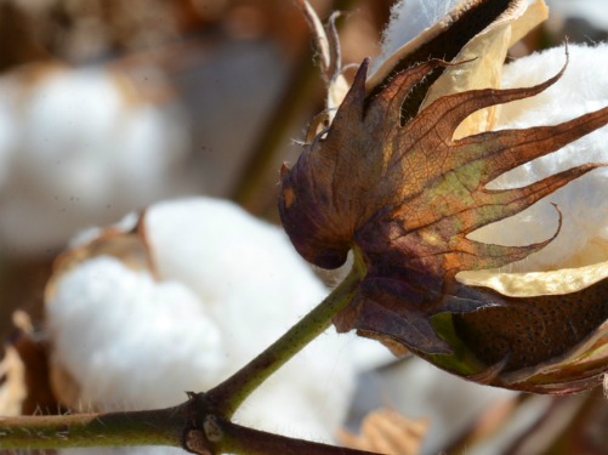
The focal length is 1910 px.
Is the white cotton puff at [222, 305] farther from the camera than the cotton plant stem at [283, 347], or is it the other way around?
The white cotton puff
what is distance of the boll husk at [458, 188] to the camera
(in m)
0.233 m
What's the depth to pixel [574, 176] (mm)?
231 mm
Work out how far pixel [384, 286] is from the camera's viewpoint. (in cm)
23.7 cm
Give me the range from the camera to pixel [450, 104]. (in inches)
9.1 in
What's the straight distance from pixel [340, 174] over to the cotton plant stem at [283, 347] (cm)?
2.3 cm
